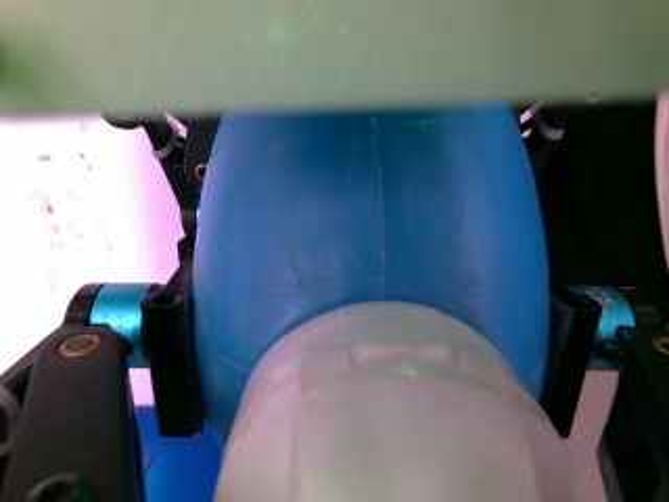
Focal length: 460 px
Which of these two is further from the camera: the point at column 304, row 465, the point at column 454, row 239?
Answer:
the point at column 454, row 239
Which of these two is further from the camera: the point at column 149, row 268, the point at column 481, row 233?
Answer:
the point at column 149, row 268
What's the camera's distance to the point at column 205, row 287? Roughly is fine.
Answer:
3 inches
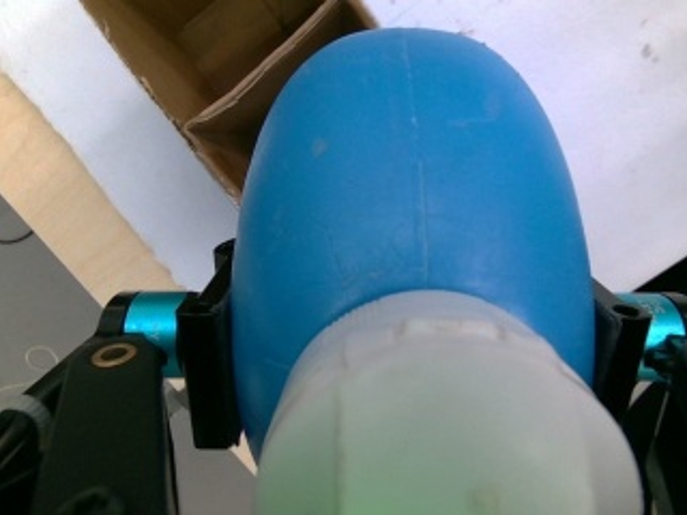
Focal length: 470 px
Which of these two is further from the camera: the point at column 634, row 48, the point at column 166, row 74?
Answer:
the point at column 634, row 48
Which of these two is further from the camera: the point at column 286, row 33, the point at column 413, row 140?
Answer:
the point at column 286, row 33
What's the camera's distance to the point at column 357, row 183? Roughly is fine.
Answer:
3 inches
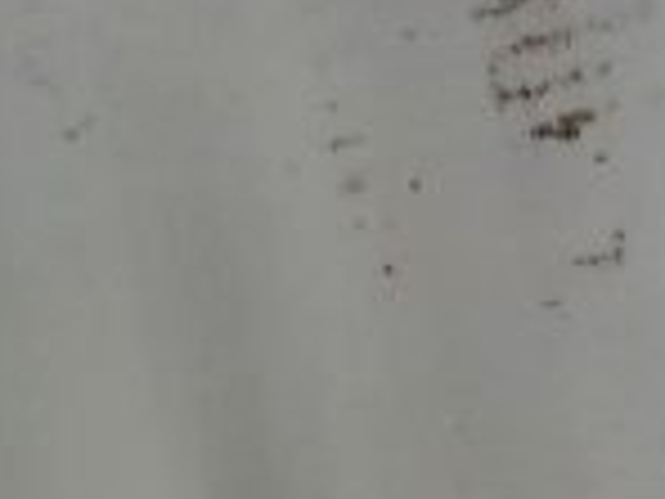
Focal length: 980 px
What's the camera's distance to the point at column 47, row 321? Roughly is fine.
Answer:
9 inches
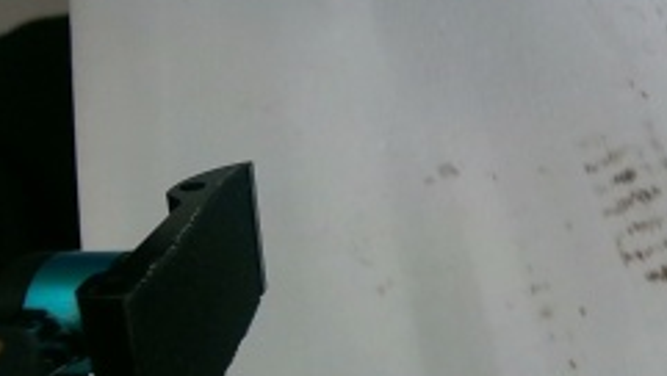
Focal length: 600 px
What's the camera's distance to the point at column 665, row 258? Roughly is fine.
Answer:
9 inches
